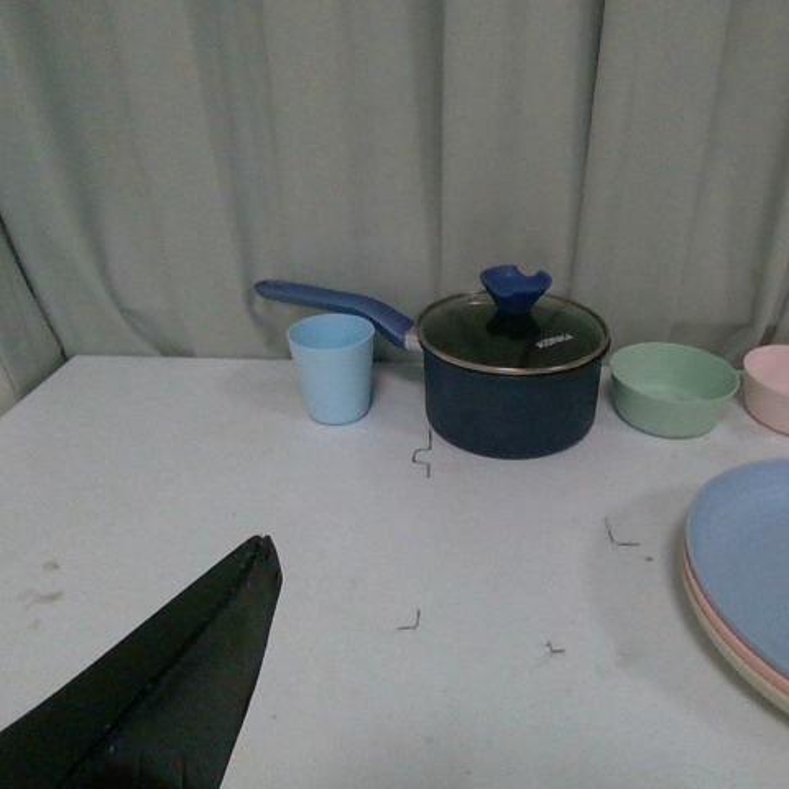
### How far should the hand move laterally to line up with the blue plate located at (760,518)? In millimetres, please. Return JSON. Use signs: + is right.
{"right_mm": 200}

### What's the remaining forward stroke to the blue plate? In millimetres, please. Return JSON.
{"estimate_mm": 291}

